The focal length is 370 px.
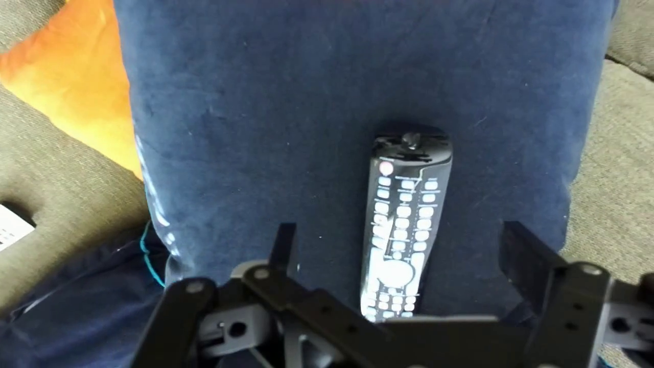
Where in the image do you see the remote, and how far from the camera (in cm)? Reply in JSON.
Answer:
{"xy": [403, 230], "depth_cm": 24.8}

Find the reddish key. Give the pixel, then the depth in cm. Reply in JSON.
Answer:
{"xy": [386, 168], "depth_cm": 22.9}

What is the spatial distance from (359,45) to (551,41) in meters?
0.14

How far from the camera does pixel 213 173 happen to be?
26.5 cm

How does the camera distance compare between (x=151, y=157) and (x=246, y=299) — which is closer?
(x=246, y=299)

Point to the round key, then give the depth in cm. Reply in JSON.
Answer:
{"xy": [396, 273], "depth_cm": 27.0}

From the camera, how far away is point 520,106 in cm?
26.8

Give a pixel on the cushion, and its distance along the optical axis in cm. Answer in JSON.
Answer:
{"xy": [286, 113], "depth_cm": 24.6}

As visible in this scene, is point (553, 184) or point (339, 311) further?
point (553, 184)

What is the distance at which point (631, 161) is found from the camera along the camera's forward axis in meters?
0.46

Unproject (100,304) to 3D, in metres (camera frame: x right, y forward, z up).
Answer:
(-0.306, 0.501, -0.159)

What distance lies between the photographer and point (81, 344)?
0.51 metres

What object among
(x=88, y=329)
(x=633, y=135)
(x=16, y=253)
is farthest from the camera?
(x=16, y=253)

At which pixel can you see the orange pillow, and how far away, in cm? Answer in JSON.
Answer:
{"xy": [76, 87], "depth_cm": 34.7}

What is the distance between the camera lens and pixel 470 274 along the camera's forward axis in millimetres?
309

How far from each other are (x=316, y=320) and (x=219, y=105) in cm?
19.3

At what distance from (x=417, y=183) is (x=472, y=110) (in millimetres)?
74

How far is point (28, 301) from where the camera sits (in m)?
0.54

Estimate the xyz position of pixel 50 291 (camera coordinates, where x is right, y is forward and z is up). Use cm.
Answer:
(-39.1, 52.7, -14.8)

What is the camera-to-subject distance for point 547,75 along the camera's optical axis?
26.9 centimetres

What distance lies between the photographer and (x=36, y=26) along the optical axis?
1.468ft

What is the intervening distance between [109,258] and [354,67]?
0.46m
